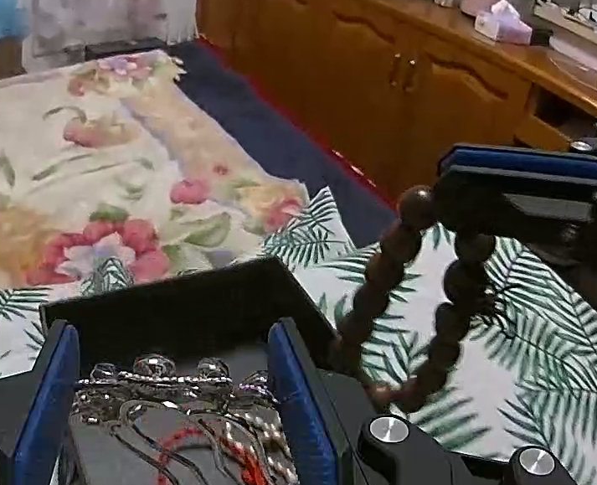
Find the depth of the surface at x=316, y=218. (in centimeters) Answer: Around 81.1 cm.
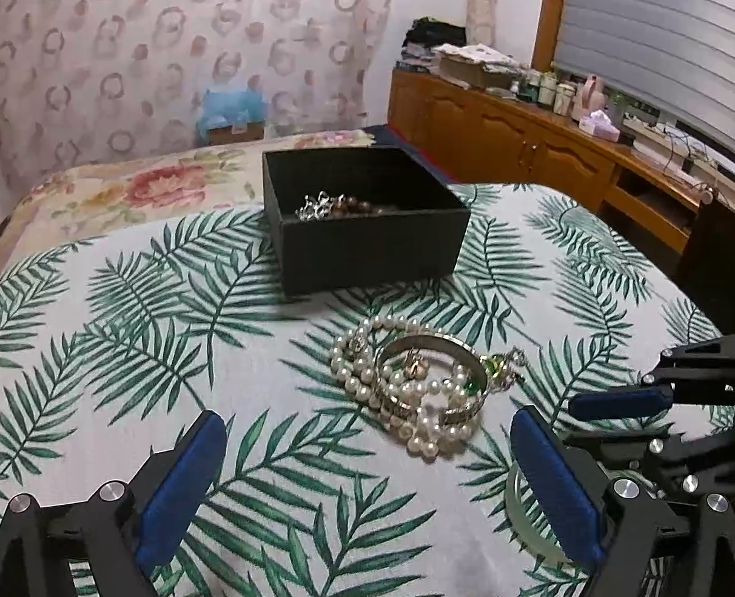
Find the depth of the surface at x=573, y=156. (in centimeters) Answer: Around 119.1 cm.
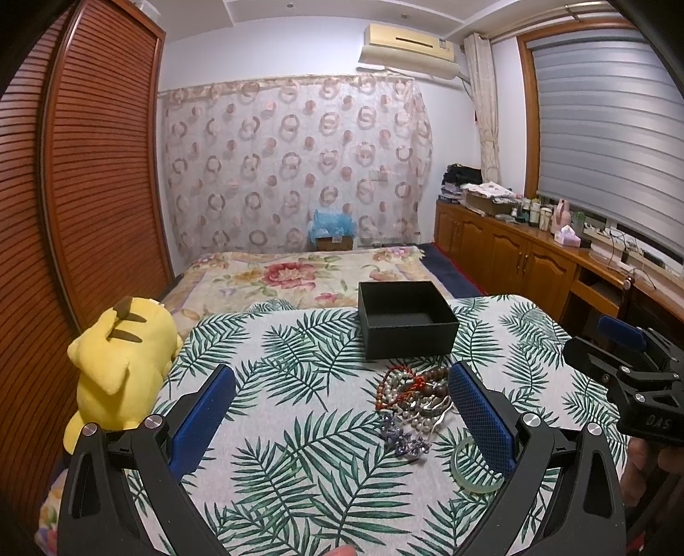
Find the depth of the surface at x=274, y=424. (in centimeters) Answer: Around 25.8 cm.
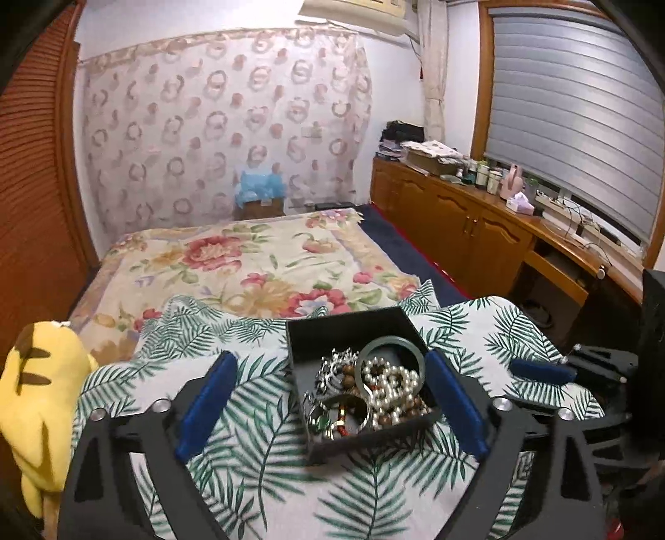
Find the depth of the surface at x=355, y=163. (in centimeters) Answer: Around 204.9 cm.
